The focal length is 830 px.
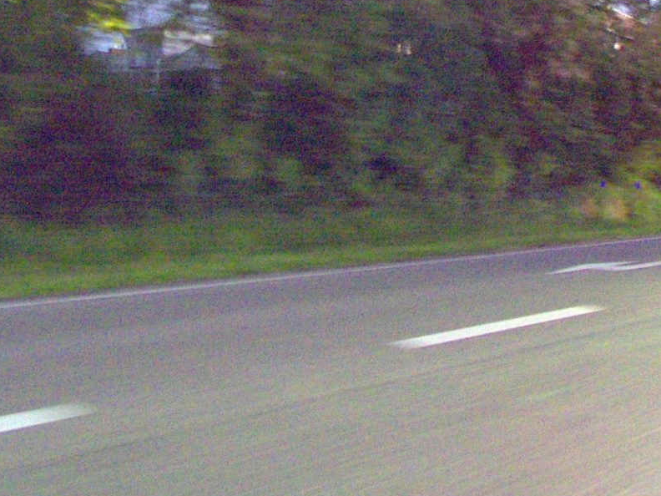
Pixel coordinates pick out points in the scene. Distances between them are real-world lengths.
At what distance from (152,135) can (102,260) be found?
133 inches

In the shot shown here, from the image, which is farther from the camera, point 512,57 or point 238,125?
point 512,57

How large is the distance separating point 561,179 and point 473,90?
11.6ft

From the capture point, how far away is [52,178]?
12.7m

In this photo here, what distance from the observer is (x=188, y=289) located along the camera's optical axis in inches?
367

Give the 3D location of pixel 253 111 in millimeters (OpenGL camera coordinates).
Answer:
(-1618, 2736, -17027)

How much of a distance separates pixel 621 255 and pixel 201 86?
824cm

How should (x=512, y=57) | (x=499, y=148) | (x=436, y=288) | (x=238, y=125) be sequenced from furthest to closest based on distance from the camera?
1. (x=512, y=57)
2. (x=499, y=148)
3. (x=238, y=125)
4. (x=436, y=288)

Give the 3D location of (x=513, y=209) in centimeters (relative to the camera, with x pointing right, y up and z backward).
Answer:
(407, 85, -1873)

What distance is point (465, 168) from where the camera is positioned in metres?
20.3

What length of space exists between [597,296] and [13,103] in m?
8.25

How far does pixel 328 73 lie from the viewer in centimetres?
1518

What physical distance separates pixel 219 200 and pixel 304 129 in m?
2.75

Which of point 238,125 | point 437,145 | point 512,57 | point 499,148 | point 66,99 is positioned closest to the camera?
point 66,99

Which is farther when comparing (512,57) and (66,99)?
(512,57)

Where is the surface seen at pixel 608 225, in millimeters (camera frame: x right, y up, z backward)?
(6489, 547, -19817)

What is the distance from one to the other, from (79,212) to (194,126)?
3.05m

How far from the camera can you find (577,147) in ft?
76.6

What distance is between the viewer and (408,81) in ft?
61.7

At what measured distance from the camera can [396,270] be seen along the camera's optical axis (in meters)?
11.4

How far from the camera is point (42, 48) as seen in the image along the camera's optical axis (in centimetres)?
1262

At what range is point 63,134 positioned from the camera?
41.6 feet

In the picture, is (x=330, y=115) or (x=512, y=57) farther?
(x=512, y=57)
